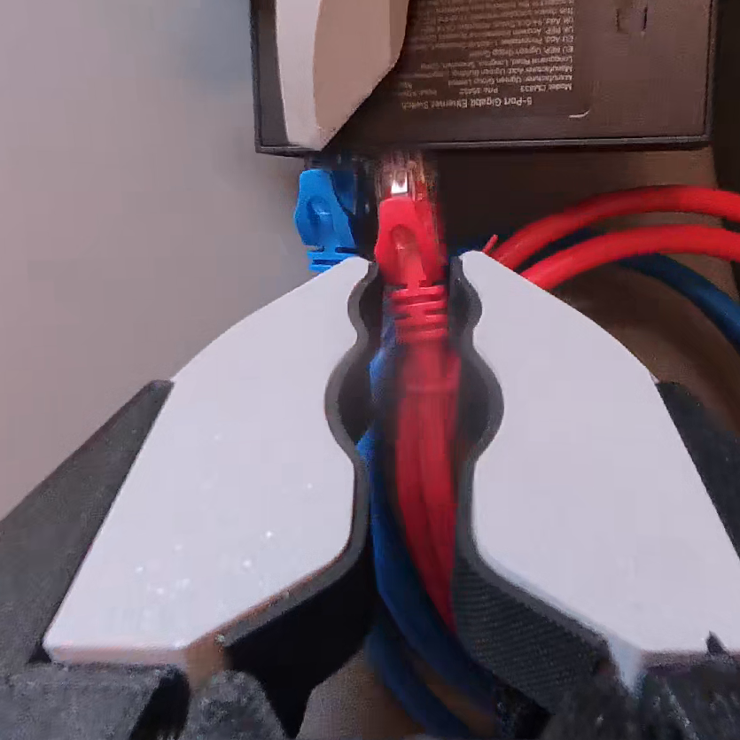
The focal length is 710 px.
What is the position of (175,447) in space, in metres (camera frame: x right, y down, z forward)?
(-0.023, 0.009, 0.087)

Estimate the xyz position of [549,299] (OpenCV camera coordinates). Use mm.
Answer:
(28, -12, 110)

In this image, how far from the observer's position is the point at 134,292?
0.15 metres

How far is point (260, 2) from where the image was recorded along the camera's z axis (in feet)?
0.42

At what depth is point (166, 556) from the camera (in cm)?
7.5

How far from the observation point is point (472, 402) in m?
0.10

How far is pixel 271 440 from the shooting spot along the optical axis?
88mm

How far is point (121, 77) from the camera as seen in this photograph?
0.505 ft

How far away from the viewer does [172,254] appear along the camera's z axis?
0.504ft

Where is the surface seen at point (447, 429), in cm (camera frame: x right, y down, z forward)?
(1.5, 1.0, 13.3)

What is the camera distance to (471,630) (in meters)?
0.08

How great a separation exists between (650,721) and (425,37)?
0.350 ft

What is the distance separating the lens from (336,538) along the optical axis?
7.6 centimetres
